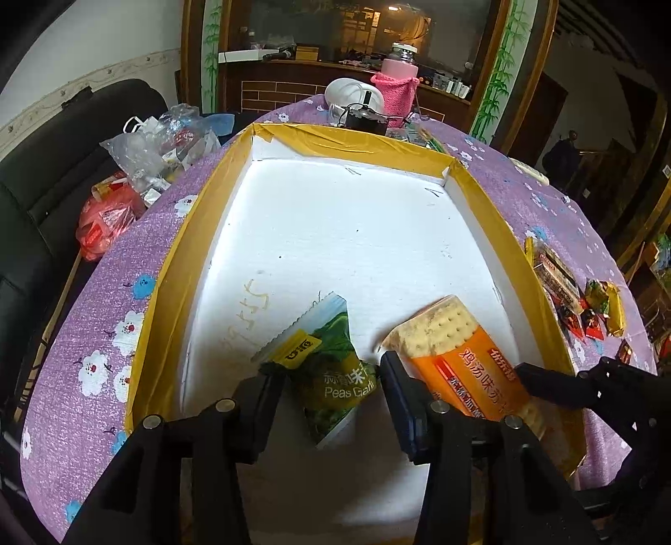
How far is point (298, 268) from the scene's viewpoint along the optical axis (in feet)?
0.543

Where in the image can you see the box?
(159,268)

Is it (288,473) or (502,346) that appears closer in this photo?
(288,473)

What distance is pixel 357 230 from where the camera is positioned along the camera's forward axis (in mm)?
197

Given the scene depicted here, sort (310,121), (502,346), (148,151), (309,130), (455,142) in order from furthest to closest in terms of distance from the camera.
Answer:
(148,151), (455,142), (310,121), (309,130), (502,346)

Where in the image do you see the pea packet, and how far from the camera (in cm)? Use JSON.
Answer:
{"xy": [331, 373], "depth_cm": 10.1}

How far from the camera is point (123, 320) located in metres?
0.119

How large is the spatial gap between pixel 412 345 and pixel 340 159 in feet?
0.694

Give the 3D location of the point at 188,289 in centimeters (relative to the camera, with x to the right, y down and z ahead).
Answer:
(-7.7, 0.0, 12.4)

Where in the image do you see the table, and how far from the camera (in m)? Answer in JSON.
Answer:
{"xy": [126, 268], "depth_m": 0.140}

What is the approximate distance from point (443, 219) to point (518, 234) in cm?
13.3

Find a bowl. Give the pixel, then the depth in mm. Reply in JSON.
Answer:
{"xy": [348, 94], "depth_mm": 338}

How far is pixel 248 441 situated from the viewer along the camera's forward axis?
0.064 meters

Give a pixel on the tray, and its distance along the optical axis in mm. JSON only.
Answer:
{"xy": [474, 201], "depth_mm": 220}

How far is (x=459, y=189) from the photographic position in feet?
0.797

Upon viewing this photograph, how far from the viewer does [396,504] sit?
0.294 ft

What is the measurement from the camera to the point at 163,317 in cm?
9.8

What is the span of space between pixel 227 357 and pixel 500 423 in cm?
12.6

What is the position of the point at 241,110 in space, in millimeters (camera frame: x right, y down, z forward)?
(-456, -905, 1020)

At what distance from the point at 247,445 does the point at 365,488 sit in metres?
0.070

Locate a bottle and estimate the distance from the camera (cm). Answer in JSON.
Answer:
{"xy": [396, 84], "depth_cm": 34.1}

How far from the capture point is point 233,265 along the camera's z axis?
158mm

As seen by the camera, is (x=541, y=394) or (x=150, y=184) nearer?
(x=541, y=394)
